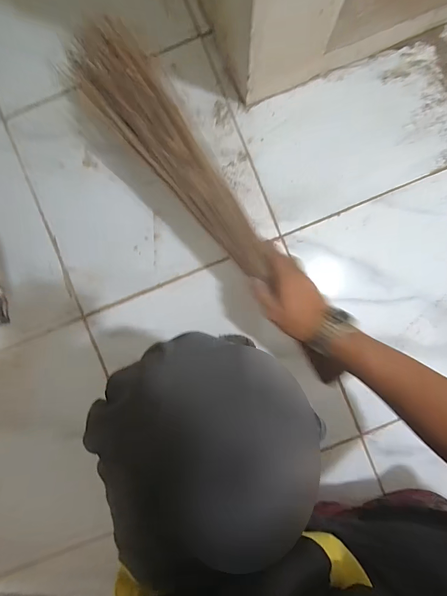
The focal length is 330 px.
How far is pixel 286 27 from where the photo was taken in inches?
18.21

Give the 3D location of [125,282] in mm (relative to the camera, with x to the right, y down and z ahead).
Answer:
(-186, -30, 623)

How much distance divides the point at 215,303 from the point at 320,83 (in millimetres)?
453

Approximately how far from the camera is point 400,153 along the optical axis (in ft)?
1.97

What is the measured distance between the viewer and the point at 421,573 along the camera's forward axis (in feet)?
1.19

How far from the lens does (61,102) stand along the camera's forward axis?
0.62 metres

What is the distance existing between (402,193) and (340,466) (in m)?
0.52

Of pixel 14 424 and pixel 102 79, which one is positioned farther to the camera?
pixel 14 424

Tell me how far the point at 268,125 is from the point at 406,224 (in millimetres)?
316

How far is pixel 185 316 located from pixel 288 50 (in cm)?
46.7

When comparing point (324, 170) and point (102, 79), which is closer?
point (102, 79)

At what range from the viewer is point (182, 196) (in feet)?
1.56

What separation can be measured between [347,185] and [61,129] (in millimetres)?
544

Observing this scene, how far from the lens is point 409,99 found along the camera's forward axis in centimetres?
60.4

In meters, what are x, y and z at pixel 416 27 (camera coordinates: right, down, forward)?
(0.338, -0.473, 0.575)

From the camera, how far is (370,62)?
607 mm

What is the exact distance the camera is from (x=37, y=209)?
2.069 feet

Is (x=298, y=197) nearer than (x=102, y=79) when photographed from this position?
No

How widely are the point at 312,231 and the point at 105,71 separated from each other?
1.360ft

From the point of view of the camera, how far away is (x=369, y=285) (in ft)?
2.04

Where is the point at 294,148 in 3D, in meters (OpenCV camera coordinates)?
(0.132, -0.277, 0.608)
